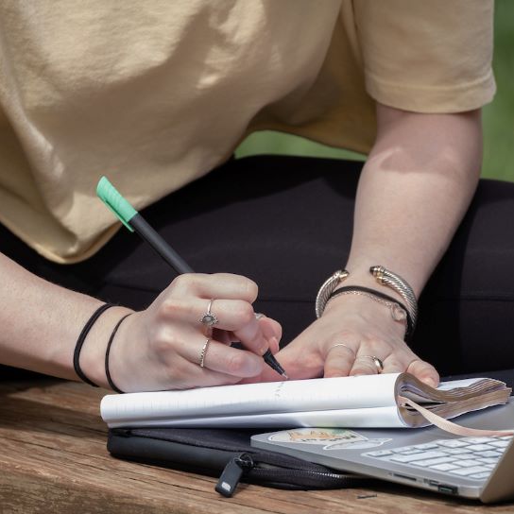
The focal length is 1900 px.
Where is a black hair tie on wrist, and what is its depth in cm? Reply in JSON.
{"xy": [83, 338], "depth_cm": 138.1}
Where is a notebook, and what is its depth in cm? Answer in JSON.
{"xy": [304, 404], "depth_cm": 126.9}
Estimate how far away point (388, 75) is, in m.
1.70
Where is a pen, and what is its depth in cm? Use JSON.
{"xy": [156, 243], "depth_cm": 141.2}
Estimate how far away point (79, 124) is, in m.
1.58
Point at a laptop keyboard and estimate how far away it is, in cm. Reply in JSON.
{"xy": [451, 455], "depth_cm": 121.3}
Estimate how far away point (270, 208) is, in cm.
170.6
